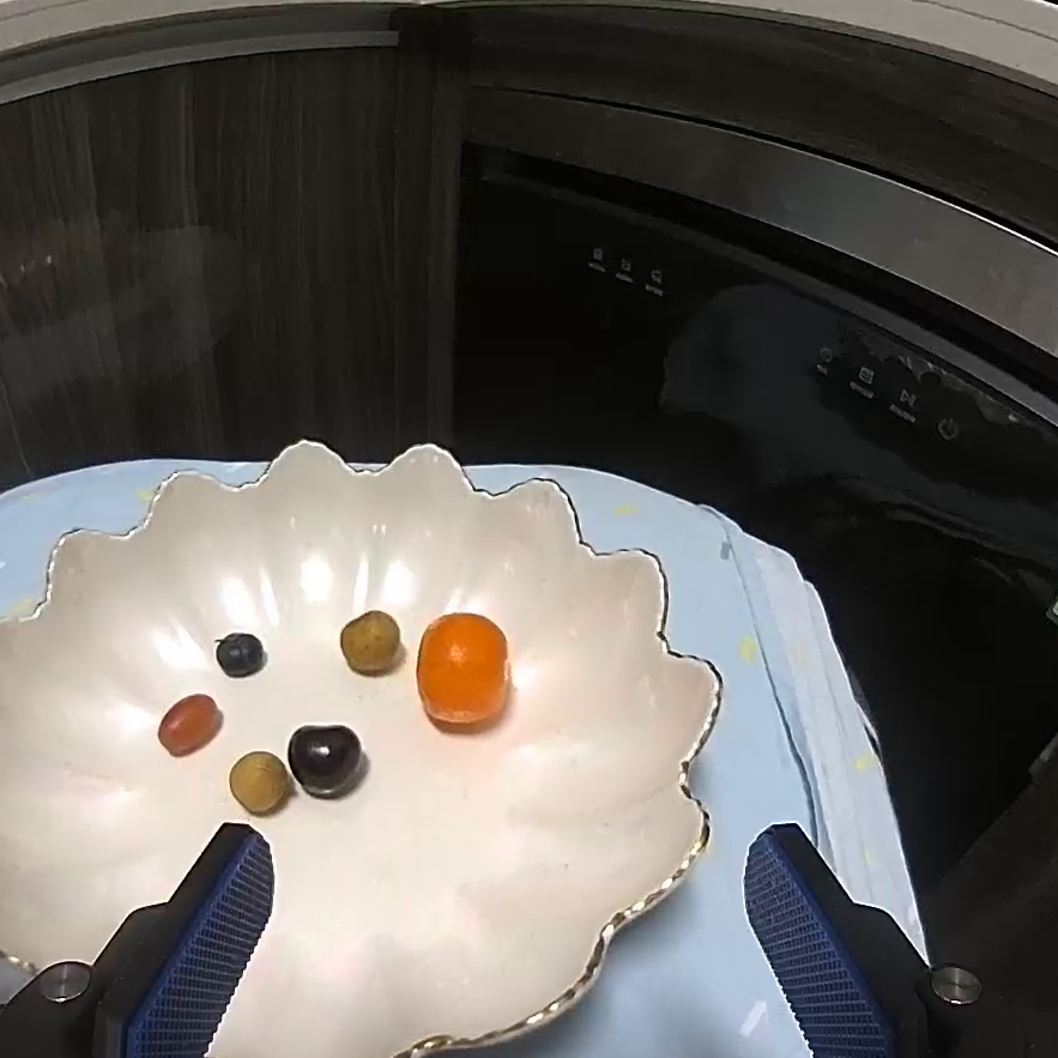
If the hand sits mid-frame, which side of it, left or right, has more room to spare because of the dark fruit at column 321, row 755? right
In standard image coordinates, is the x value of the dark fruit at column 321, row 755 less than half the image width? yes
